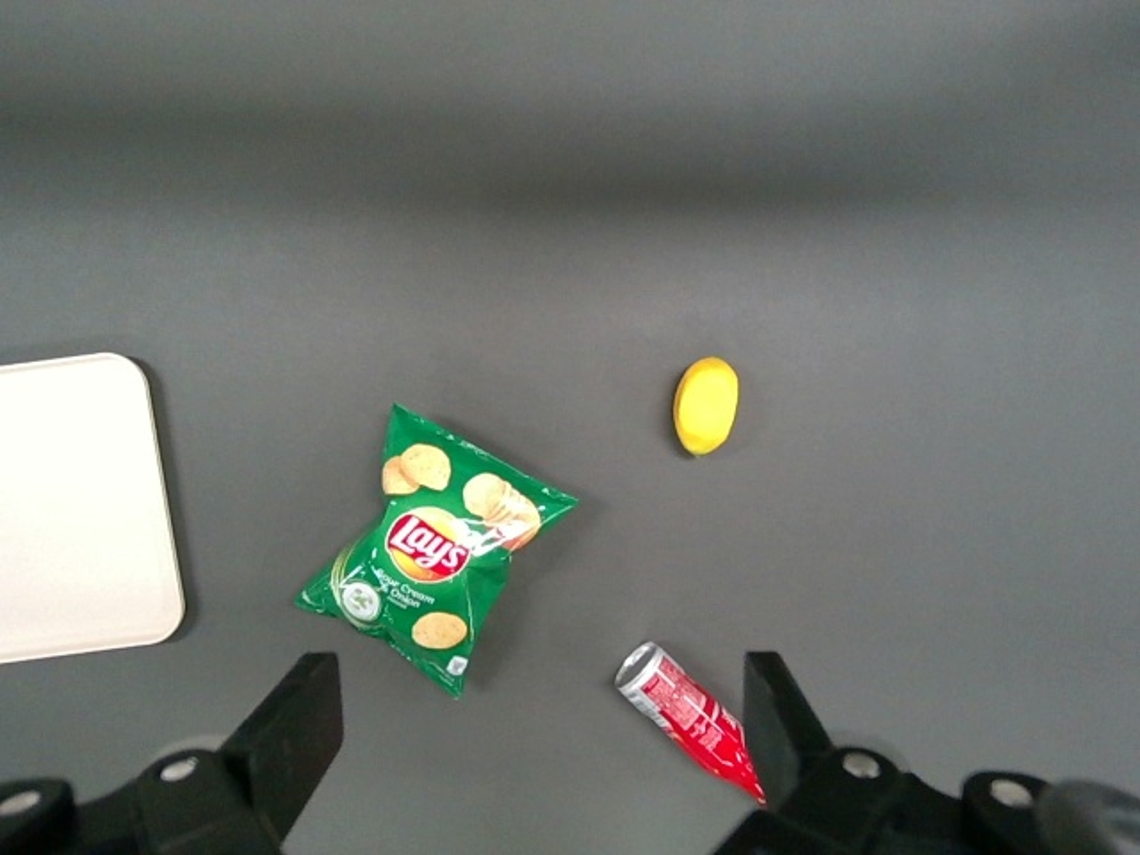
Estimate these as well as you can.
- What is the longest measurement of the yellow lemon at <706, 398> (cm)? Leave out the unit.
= 7.3
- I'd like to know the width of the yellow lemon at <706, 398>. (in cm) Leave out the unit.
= 4.7
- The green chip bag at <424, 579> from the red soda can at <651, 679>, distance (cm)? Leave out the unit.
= 20.0
